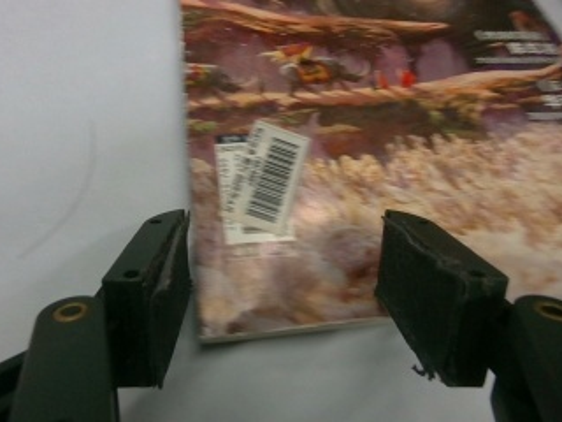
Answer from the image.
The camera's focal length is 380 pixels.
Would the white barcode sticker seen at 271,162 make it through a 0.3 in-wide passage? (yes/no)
no
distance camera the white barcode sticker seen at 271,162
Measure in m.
0.110 m
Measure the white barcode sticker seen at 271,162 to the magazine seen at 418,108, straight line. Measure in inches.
2.8 in
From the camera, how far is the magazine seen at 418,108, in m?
0.143 m
